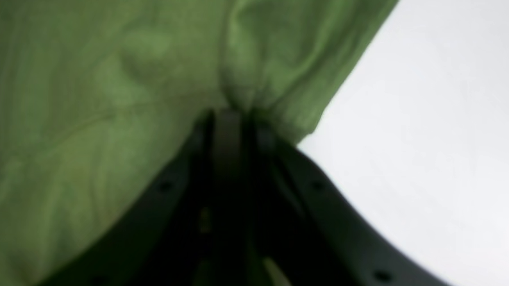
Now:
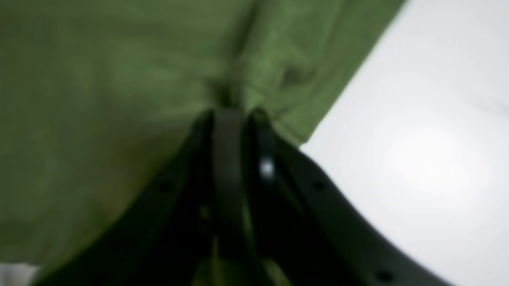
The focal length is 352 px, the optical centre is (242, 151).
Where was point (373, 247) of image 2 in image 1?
on the gripper
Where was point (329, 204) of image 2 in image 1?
on the gripper
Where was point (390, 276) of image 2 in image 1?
on the gripper
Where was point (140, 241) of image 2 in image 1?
on the gripper
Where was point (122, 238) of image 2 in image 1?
on the gripper
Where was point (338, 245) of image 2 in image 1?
on the gripper
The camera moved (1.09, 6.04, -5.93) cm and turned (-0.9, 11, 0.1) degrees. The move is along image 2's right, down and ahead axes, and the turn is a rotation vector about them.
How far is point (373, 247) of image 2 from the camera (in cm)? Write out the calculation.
Match in image 1: it moves with the camera, so can't triangulate
Depth by eye ~ 6.4 cm
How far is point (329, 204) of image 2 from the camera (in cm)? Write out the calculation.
Match in image 1: it moves with the camera, so can't triangulate
Depth by eye ~ 7.6 cm
